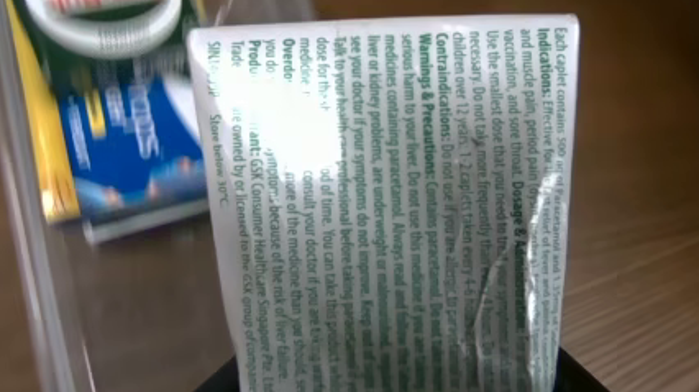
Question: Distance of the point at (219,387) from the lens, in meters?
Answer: That's 0.075 meters.

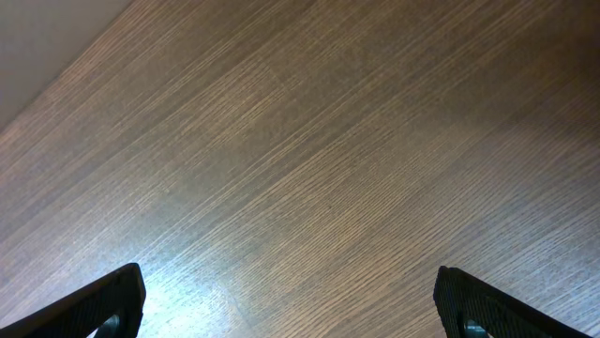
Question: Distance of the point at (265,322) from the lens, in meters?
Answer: That's 0.289 meters.

